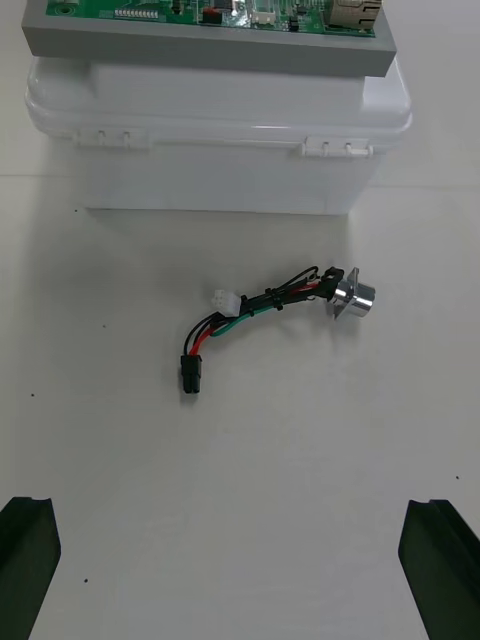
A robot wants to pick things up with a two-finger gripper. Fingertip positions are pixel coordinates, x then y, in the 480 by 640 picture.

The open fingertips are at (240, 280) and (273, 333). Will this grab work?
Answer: Yes

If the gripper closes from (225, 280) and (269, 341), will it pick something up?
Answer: Yes

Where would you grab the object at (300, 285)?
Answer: [[248, 283], [272, 328]]

